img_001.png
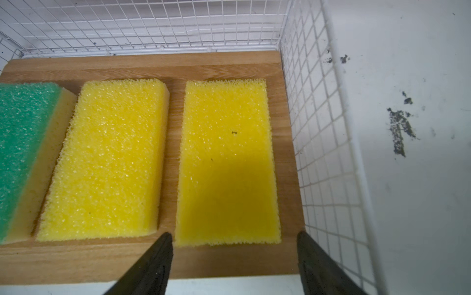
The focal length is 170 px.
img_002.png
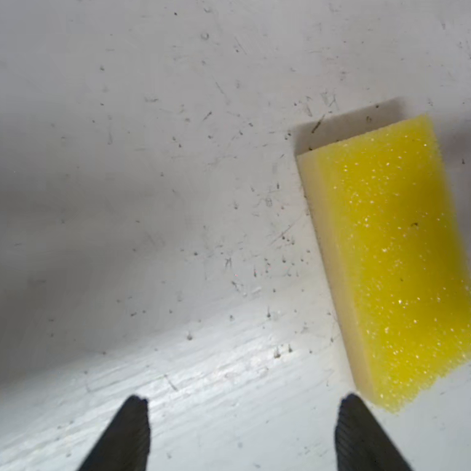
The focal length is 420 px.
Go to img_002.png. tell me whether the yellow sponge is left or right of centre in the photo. Right.
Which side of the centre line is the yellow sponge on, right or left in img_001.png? Left.
